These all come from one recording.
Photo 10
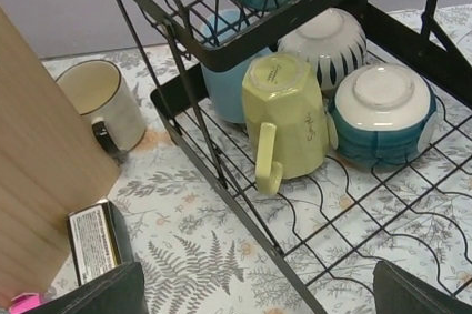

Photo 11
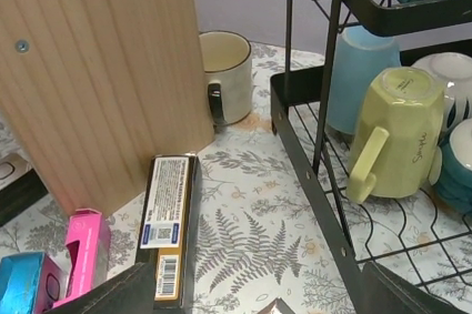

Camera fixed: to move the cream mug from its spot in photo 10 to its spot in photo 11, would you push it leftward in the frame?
no
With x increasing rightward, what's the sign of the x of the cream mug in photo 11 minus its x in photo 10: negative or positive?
positive
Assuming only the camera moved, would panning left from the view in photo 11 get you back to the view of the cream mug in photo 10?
no
